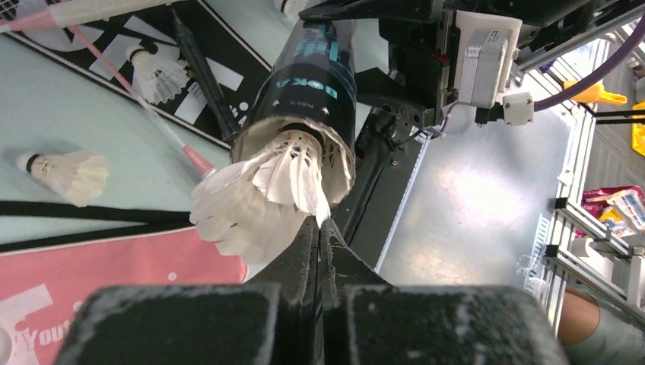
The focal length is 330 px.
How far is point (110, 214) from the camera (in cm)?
41.5
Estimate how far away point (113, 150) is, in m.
0.430
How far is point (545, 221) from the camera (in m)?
0.745
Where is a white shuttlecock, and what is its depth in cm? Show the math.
Position in the image: (162, 77)
Edges: (134, 79), (178, 63)
Size in pixels = √((178 - 134)² + (79 - 63)²) = 47 px
Actual size ≈ 6.2 cm
Distance = focal length · actual size / size in pixels = 330 · 6.2 / 47 = 43.5 cm
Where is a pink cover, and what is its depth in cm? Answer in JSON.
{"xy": [50, 277], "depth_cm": 37.0}
